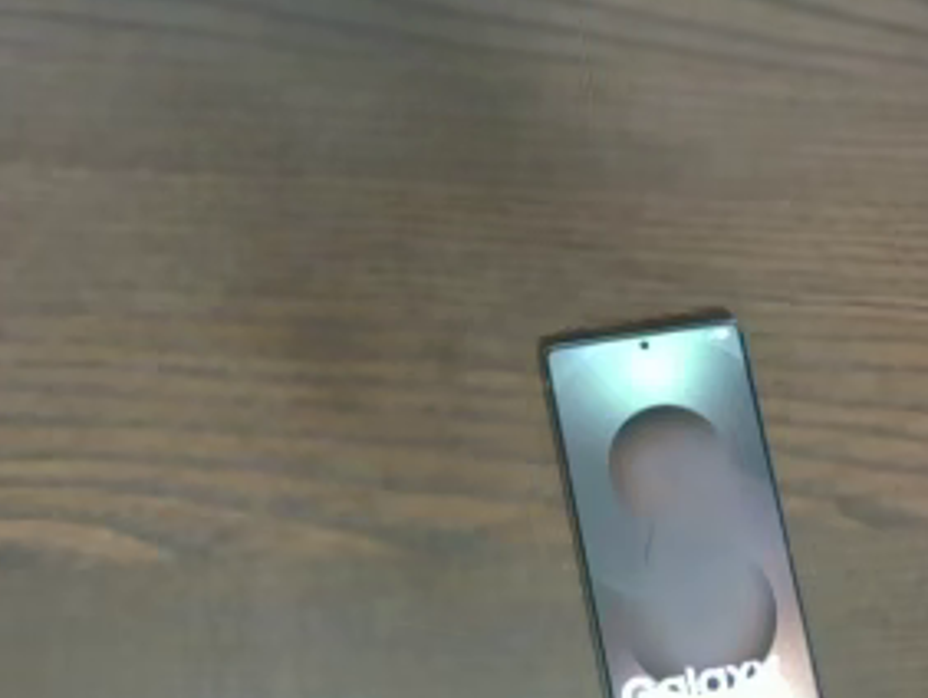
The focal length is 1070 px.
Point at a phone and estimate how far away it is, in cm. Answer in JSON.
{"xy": [656, 413], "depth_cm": 39.1}
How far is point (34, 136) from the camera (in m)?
0.38
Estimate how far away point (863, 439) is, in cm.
41.5
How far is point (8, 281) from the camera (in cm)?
36.7
